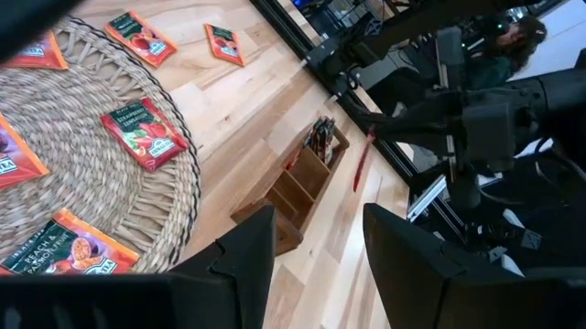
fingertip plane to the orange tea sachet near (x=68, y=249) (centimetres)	10.2
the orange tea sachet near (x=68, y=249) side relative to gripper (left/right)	left
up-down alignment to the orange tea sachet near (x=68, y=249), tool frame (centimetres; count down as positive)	8.8
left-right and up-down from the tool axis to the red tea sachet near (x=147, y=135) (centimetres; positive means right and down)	[-17.4, 2.3]
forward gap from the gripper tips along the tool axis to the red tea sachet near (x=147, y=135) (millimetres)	222
